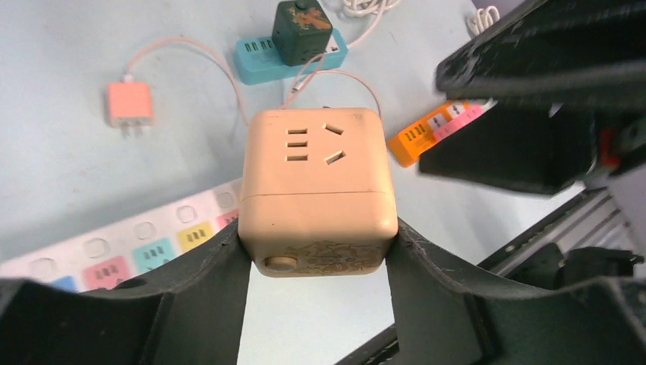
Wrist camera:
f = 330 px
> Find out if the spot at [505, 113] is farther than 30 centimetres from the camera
no
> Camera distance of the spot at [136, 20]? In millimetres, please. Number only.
417
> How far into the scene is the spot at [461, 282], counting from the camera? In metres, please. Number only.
0.075
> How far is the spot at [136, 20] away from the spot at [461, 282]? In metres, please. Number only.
0.496
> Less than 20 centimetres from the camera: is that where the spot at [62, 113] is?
no
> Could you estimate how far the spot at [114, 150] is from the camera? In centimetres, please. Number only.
36.2
